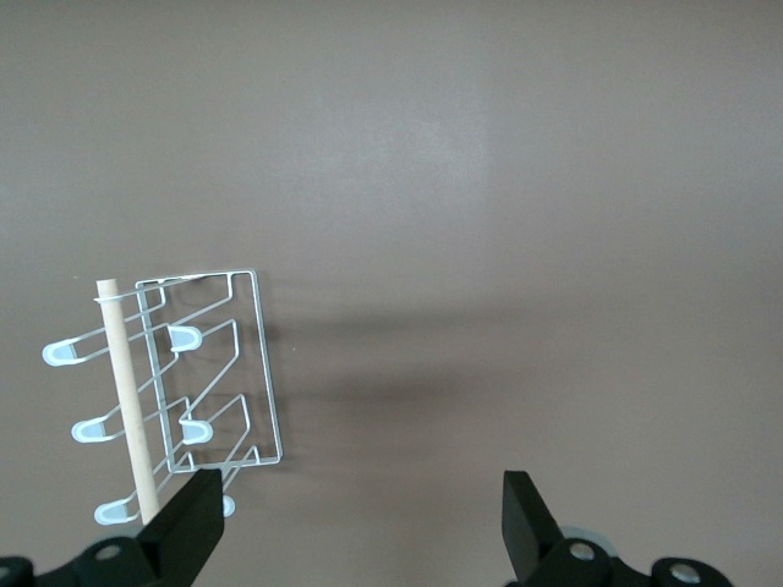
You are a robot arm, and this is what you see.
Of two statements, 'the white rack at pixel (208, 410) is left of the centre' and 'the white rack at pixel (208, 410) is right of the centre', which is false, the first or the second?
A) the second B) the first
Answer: A
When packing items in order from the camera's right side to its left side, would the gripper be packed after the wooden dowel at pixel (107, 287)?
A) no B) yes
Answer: A
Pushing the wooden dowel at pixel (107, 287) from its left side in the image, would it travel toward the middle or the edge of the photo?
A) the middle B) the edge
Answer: A
